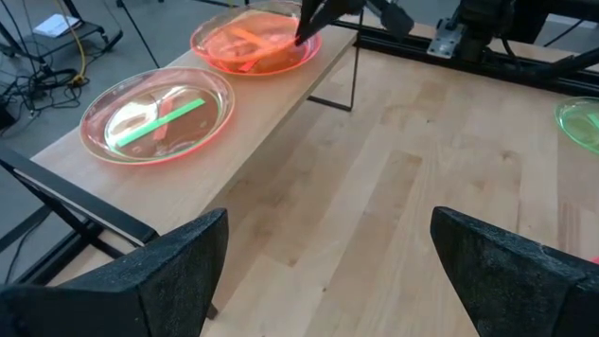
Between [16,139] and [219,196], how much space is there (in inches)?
90.98

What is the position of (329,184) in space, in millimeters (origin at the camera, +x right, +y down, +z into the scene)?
(44, 23, 449)

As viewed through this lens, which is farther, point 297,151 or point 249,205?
point 297,151

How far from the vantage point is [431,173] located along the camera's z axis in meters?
0.46

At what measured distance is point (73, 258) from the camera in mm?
381

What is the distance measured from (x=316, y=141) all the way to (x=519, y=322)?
0.45 m

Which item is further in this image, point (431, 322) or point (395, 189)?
point (395, 189)

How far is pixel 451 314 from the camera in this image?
325 millimetres

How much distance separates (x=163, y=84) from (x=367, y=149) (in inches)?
12.12

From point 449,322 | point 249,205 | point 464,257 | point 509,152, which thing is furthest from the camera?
point 509,152

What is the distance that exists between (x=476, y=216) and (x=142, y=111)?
1.415ft

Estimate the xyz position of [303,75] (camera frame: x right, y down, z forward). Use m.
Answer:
(0.005, -0.115, 0.378)

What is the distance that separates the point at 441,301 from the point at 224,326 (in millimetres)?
238

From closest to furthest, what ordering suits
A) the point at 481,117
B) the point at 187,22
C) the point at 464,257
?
the point at 464,257 → the point at 481,117 → the point at 187,22

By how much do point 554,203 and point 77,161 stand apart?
0.58 metres

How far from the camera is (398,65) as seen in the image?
0.66 meters

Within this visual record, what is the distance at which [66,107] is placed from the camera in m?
2.08

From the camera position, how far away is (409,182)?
44.6cm

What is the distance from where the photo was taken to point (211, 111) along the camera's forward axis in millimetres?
332

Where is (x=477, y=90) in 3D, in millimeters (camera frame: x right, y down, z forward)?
(346, -152, 590)

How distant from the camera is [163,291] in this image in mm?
68

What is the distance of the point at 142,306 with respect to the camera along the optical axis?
61 mm

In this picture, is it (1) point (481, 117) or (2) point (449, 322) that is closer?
(2) point (449, 322)
